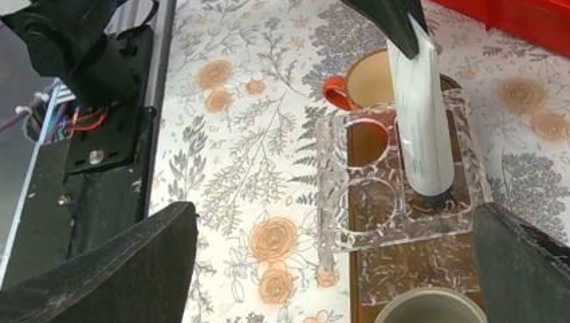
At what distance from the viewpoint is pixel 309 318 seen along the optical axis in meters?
0.417

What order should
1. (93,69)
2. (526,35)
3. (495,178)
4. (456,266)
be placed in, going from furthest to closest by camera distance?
(93,69) > (526,35) > (495,178) > (456,266)

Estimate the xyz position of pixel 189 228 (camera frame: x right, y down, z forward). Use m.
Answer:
(-0.023, 0.016, 0.146)

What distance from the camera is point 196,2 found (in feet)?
2.273

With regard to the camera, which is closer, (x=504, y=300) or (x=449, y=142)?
(x=504, y=300)

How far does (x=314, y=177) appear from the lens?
1.603 ft

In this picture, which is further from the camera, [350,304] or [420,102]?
[350,304]

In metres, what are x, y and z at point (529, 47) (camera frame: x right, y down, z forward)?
(0.219, -0.102, 0.499)

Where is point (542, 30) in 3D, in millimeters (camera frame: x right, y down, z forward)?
(218, -111, 469)

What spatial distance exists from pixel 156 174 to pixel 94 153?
0.233 ft

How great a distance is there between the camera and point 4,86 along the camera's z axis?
70.1 cm

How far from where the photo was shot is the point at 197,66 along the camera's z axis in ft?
2.034

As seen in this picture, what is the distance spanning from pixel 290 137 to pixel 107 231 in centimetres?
17.8

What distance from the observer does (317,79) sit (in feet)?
1.821

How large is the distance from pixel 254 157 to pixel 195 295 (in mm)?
131

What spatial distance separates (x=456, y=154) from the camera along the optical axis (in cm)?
33.6

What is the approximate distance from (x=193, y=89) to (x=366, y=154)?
294mm

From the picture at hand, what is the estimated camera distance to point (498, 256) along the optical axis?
0.124 meters

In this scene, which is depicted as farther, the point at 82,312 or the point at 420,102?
the point at 420,102

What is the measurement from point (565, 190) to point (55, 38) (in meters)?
0.434

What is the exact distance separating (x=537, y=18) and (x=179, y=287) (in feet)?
1.396

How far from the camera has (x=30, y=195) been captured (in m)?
0.575

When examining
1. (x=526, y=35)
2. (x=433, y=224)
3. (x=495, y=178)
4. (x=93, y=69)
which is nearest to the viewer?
(x=433, y=224)
